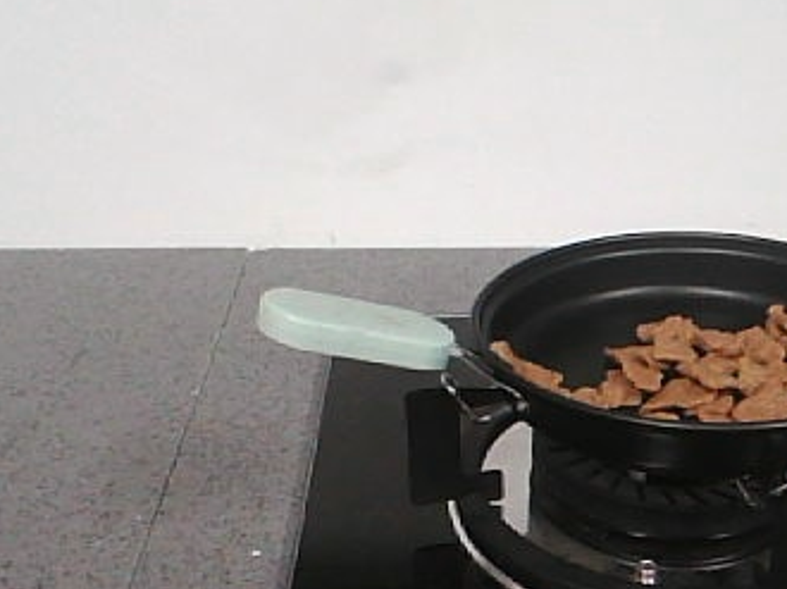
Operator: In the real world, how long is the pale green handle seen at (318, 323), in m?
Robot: around 0.065 m
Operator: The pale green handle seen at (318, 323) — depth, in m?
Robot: around 0.359 m
